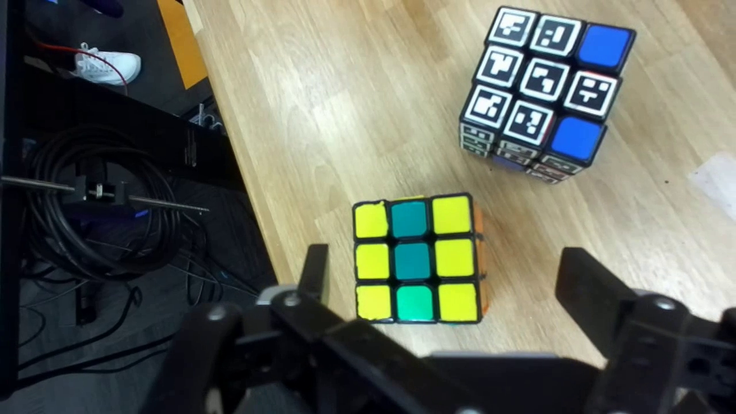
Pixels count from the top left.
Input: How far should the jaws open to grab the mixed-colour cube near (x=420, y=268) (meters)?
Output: Around 0.054 m, I'd say.
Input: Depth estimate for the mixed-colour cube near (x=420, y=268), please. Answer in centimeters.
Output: Approximately 17.5 cm.
